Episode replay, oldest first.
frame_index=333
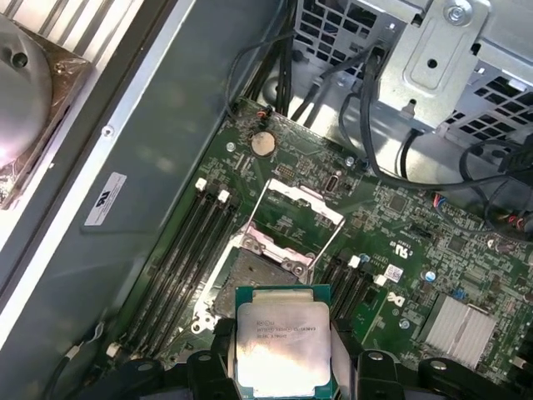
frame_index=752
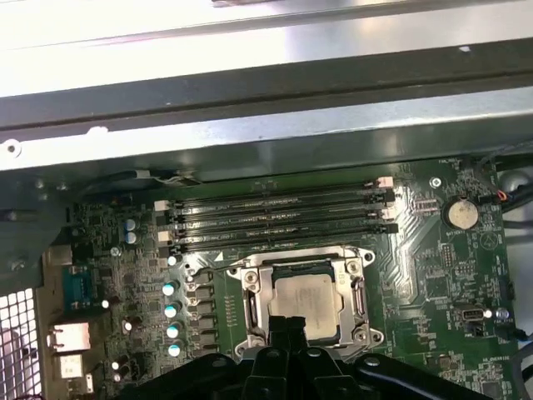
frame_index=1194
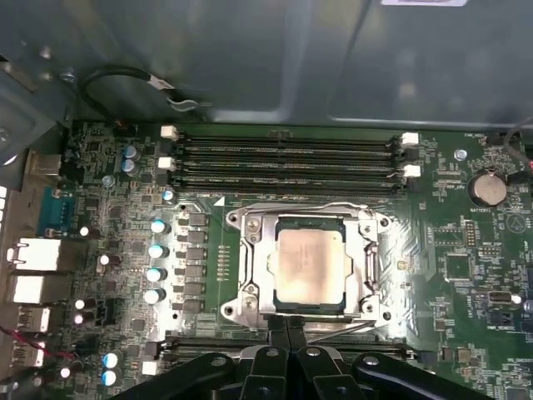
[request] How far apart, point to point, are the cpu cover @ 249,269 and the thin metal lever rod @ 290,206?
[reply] 0.046 m
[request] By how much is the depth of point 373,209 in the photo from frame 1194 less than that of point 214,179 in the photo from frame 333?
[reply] 0.074 m
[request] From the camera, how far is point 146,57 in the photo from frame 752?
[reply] 0.263 m
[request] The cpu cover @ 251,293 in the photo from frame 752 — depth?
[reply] 0.227 m
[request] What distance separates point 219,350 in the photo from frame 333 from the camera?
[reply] 0.120 m
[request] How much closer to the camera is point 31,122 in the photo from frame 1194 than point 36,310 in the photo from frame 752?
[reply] 0.041 m
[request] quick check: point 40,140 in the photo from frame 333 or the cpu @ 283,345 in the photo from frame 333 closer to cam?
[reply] the cpu @ 283,345 in the photo from frame 333
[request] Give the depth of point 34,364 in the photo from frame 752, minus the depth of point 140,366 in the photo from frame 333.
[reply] 0.087 m
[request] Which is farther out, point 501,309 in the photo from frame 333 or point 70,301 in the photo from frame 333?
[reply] point 501,309 in the photo from frame 333
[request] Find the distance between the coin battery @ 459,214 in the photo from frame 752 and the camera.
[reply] 0.222 m
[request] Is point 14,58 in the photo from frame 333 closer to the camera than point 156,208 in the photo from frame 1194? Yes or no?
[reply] no
